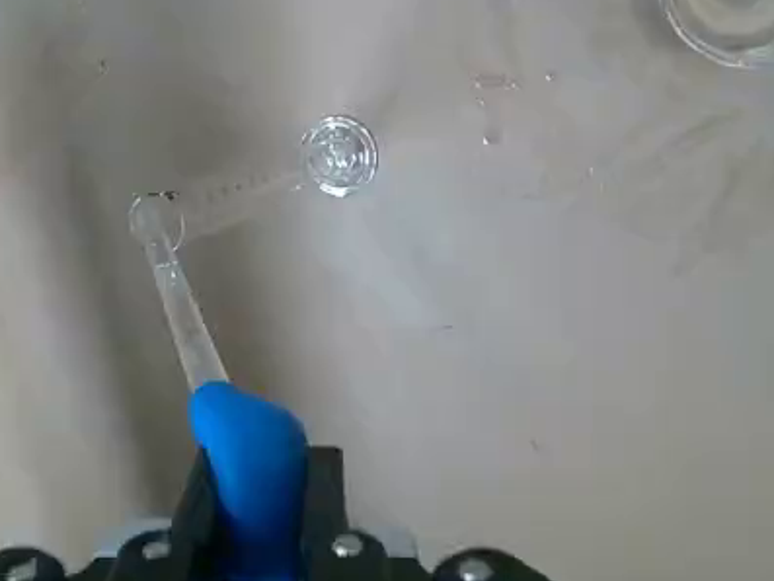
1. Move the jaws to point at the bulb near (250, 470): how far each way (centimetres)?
0.3 cm to the left / 1.3 cm up
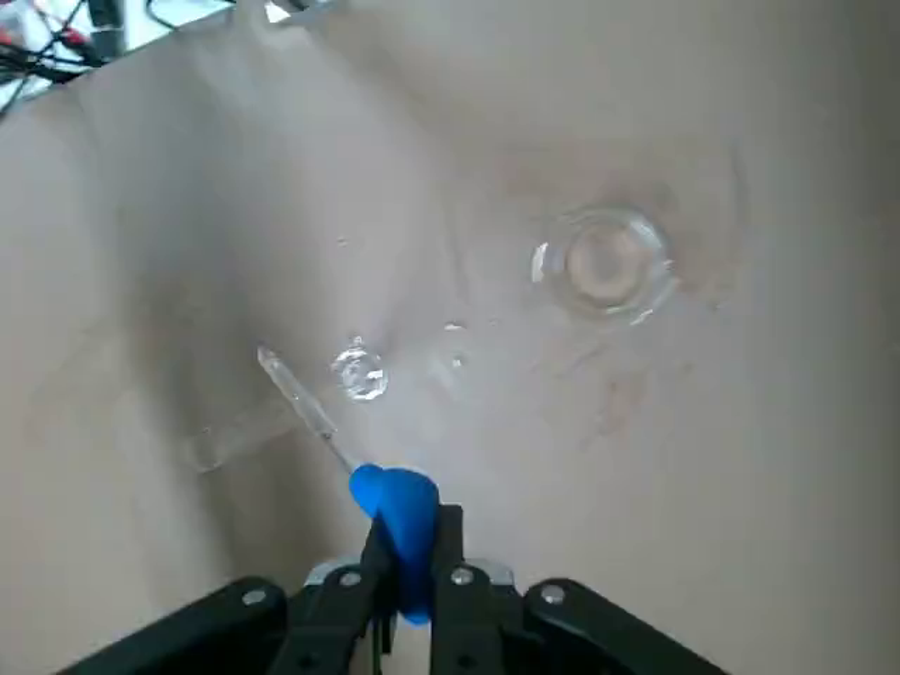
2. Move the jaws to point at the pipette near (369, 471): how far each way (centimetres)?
1.4 cm to the left / 1.9 cm up
